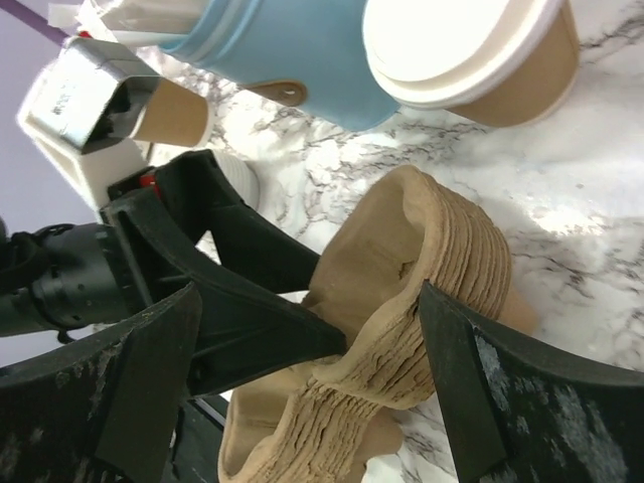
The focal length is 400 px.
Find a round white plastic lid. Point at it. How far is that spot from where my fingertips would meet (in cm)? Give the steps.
Where the fingertips would meet: at (308, 296), depth ≈ 14.9 cm
Round white plastic lid: at (446, 65), depth ≈ 15.8 cm
Ahead = object depth - fingertip depth = 15.8 - 14.9 = 0.9 cm
Right of the fingertips ≈ 5.5 cm
Down from the fingertips ≈ -9.1 cm
Total distance = sqrt(ahead^2 + right^2 + down^2) = sqrt(0.9^2 + 5.5^2 + (-9.1)^2) = 10.7 cm
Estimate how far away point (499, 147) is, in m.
0.24
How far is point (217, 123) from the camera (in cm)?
48.8
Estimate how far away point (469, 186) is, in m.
0.25
